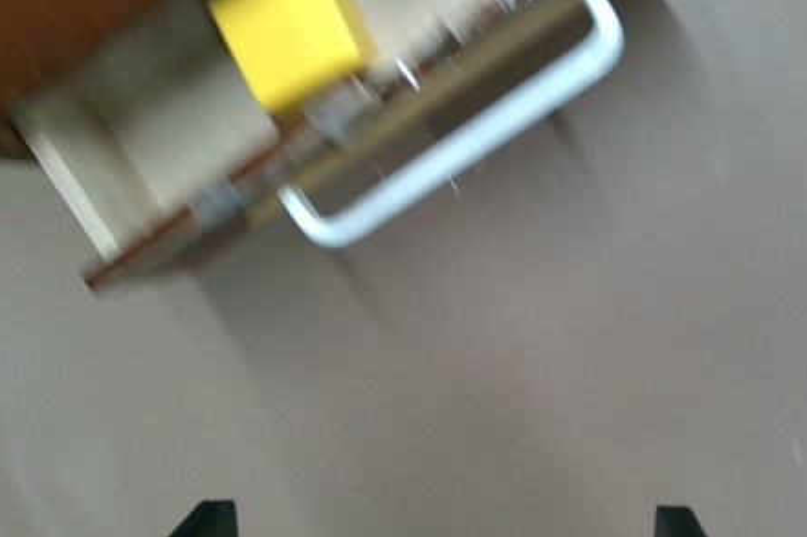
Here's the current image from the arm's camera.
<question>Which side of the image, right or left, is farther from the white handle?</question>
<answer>left</answer>
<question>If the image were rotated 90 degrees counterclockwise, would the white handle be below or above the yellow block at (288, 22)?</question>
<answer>above</answer>
